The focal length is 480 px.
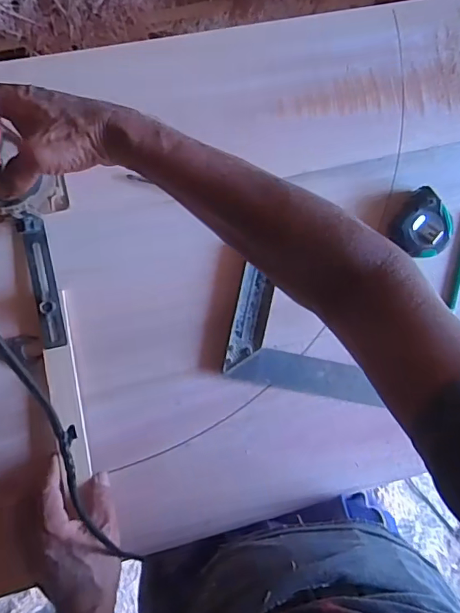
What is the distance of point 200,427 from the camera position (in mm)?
563

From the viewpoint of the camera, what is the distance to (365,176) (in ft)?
1.853

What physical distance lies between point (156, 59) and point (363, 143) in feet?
0.853

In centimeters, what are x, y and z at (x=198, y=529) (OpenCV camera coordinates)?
(-3.5, 24.5, 56.4)

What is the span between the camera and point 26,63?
1.739 ft

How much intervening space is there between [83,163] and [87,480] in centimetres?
33.5

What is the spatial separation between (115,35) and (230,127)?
254 mm

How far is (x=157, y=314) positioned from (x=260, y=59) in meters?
0.327

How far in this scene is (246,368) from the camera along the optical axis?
56.3 cm

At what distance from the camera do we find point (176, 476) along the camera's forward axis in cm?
56.0

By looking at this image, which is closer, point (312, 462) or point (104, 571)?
point (104, 571)

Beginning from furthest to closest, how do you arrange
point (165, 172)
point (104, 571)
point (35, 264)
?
point (35, 264)
point (104, 571)
point (165, 172)

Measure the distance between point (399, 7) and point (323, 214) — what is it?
16.15 inches

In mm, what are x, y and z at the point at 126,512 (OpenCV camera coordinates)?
(-110, 216, 541)

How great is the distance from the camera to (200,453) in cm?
56.5

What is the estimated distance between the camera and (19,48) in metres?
0.648

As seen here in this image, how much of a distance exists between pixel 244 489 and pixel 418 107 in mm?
502

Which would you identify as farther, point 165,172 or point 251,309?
point 251,309

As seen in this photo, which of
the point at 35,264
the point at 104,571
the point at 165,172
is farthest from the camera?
the point at 35,264

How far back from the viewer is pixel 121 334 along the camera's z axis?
0.541 metres

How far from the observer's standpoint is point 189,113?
533mm

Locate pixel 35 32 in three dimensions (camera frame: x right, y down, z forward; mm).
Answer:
(-262, -374, 626)

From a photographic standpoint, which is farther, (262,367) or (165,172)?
(262,367)
